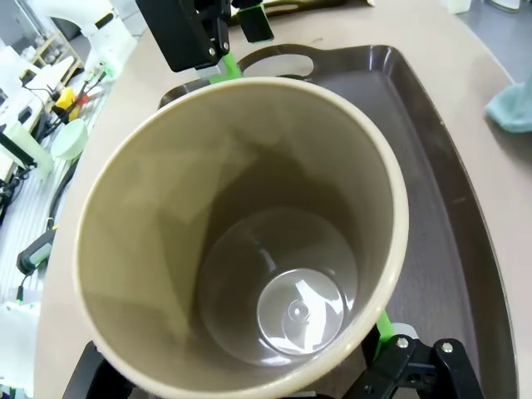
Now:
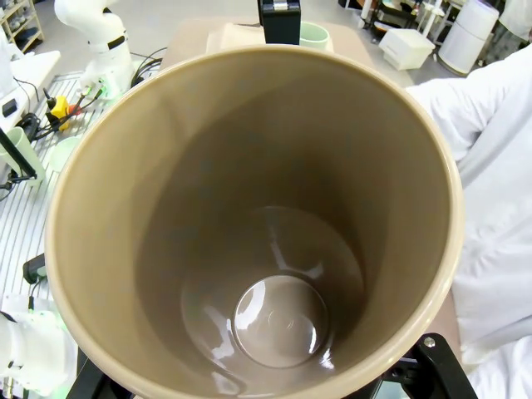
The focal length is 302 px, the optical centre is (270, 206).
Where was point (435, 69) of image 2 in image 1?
[485, 9]
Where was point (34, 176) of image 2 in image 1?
[33, 165]
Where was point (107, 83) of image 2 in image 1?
[109, 63]
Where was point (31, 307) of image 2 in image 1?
[19, 298]
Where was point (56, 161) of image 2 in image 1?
[57, 147]
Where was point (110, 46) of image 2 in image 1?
[99, 26]
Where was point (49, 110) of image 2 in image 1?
[54, 103]
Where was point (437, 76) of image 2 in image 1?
[488, 15]
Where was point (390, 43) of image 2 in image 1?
out of view
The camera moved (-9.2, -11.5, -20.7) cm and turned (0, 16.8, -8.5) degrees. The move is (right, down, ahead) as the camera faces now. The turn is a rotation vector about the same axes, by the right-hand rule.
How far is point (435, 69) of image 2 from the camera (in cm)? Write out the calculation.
Same point in image 1: (485, 9)
Lens distortion: too large to triangulate
Depth ≈ 240.8 cm
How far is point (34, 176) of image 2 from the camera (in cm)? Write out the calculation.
Same point in image 1: (33, 165)
Lens distortion: too large to triangulate
Depth ≈ 57.4 cm
